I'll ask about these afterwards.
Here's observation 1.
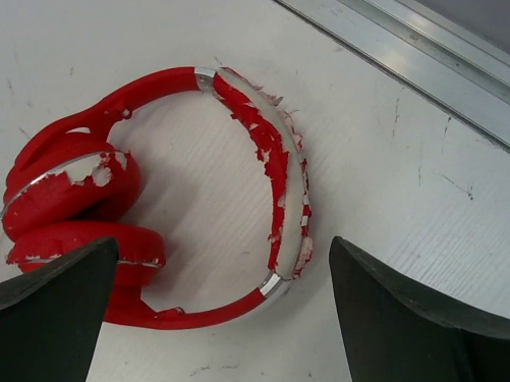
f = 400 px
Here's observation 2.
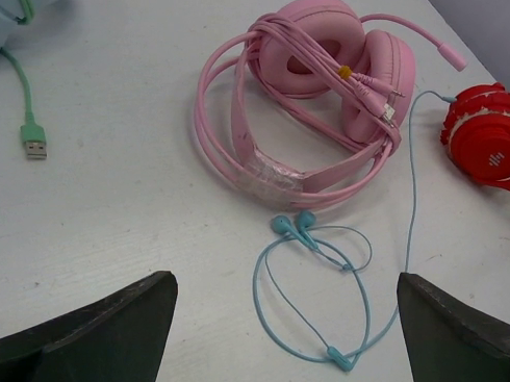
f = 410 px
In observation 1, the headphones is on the left.
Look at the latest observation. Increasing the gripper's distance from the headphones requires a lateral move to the left.
